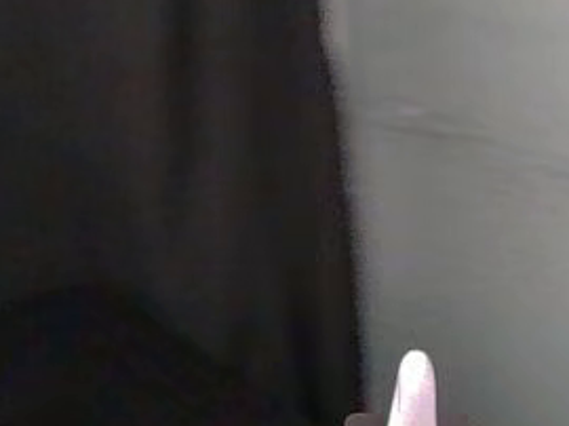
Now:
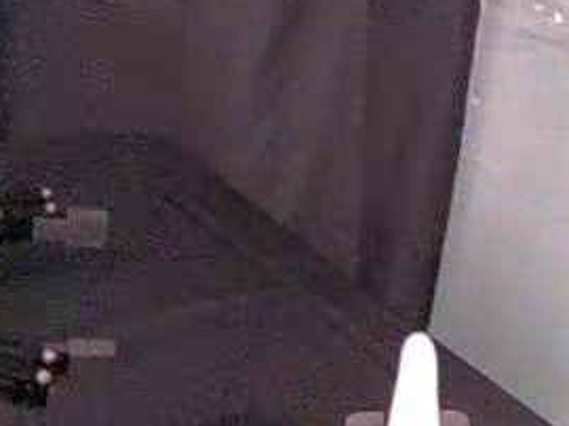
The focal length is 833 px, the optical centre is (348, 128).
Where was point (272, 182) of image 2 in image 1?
[198, 298]
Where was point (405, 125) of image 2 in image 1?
[304, 224]
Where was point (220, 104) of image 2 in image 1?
[135, 243]
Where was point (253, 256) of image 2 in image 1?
[181, 394]
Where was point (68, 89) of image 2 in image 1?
out of view
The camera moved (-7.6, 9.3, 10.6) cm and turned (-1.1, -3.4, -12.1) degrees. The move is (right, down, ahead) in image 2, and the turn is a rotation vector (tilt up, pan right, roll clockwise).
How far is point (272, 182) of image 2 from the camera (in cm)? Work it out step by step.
In image 1: (198, 298)
Lens distortion: small
With the camera's turn undone = (198, 298) rotated by (1.1, 3.4, 12.1) degrees = (219, 250)
Shift in y = 250 - 182 = 68 px
Pixels from centre = 250 - 128 = 122 px
Depth = (focal length × move down - pixels from centre × move ahead) / shift = (833 × 9.3 - 122 × 10.6) / 68 = (7746.9 - 1293.2) / 68 = 6453.7 / 68 = 94.9 cm
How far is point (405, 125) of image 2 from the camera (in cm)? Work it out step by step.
In image 1: (304, 224)
Lens distortion: small
With the camera's turn undone = (304, 224) rotated by (1.1, 3.4, 12.1) degrees = (336, 202)
Shift in y = 202 - 125 = 77 px
Pixels from centre = 202 - 128 = 74 px
Depth = (focal length × move down - pixels from centre × move ahead) / shift = (833 × 9.3 - 74 × 10.6) / 77 = (7746.9 - 784.4) / 77 = 6962.5 / 77 = 90.4 cm
